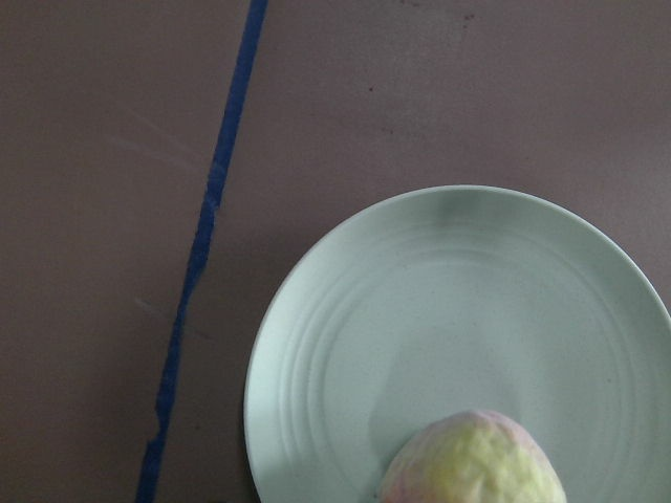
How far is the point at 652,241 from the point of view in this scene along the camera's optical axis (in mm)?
283

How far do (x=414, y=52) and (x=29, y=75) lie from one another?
0.228 m

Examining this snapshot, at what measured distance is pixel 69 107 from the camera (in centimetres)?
28.3

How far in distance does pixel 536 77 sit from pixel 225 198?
0.198 m

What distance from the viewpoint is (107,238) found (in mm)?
277

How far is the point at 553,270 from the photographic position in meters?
0.267

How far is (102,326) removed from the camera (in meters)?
0.273

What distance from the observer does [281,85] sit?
0.286 metres

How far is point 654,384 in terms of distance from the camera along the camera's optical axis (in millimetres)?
255

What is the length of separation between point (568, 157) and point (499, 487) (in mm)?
187

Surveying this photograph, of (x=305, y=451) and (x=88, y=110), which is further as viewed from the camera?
(x=88, y=110)

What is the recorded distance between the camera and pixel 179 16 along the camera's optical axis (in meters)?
0.289

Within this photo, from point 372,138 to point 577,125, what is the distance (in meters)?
0.122

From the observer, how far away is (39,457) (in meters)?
0.266

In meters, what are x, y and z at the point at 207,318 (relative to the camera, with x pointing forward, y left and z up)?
(0.274, 0.073, -0.039)

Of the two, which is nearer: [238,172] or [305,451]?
[305,451]

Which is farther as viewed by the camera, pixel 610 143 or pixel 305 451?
pixel 610 143

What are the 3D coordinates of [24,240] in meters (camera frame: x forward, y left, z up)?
(0.276, 0.178, 0.005)

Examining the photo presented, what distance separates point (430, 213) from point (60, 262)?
0.688 ft

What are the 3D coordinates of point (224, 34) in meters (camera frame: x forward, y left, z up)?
(0.289, 0.067, 0.129)

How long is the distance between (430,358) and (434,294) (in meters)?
0.035
